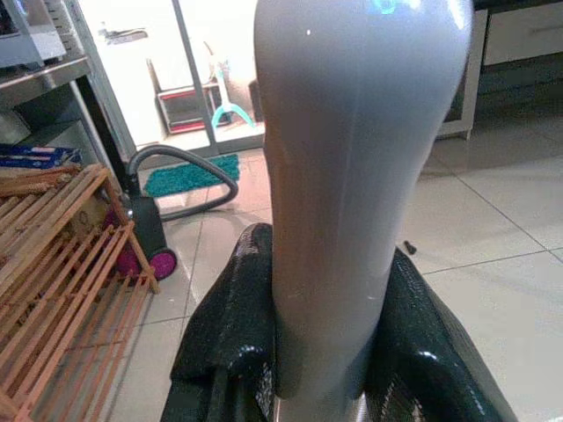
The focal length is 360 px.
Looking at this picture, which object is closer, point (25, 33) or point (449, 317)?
point (449, 317)

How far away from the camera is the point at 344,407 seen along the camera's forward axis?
73mm

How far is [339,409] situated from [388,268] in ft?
0.114

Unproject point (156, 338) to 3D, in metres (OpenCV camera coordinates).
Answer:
(-0.337, 0.339, 0.930)

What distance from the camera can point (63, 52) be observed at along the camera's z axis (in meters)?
1.267

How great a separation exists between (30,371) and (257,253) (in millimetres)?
739

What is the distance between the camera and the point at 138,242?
1034 millimetres

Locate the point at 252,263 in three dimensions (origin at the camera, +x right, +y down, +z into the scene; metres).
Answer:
(-0.006, 0.010, 0.069)

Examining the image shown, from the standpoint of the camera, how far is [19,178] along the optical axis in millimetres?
855

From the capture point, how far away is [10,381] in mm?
586

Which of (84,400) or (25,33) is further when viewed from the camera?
(25,33)

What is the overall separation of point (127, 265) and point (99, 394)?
1.134 ft

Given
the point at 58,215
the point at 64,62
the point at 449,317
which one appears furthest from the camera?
the point at 64,62

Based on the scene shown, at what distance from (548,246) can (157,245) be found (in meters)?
1.118

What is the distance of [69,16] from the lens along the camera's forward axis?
56.22 inches

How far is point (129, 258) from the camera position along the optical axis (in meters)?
1.024

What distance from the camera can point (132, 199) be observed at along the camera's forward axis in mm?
1045
